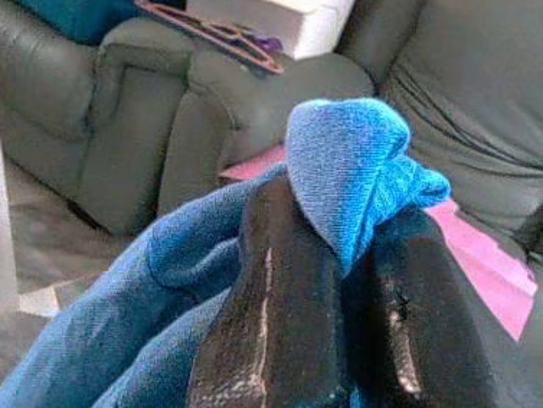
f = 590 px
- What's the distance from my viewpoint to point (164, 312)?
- 0.124 m.
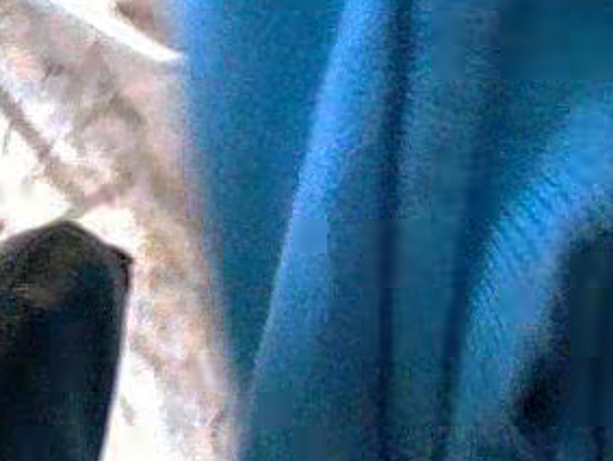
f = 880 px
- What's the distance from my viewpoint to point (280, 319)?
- 0.079 m.
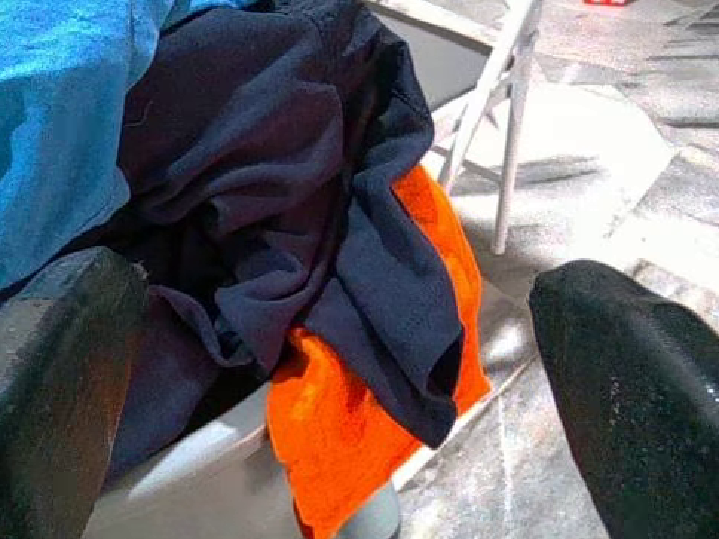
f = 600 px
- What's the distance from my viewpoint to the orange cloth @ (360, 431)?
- 0.241 m.
